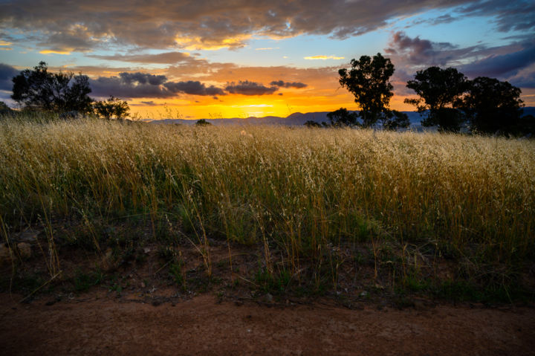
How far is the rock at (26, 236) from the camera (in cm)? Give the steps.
Edge pixels: (16, 234), (38, 238)
Real span ≈ 29.4 cm
Span in pixels = √((38 - 16)² + (238 - 234)²) = 22 px
Focal length ≈ 260 px
Depth = focal length · real span / span in pixels = 260 · 29.4 / 22 = 347.5 cm
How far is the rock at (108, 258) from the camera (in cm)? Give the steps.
Edge pixels: (107, 248), (107, 269)
Real span ≈ 25.8 cm
Span in pixels = 269 - 248 = 21 px
Depth = focal length · real span / span in pixels = 260 · 25.8 / 21 = 319.4 cm
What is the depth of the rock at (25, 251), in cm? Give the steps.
Edge pixels: (24, 242), (24, 257)
Real span ≈ 19.5 cm
Span in pixels = 257 - 242 = 15 px
Depth = focal length · real span / span in pixels = 260 · 19.5 / 15 = 338.0 cm
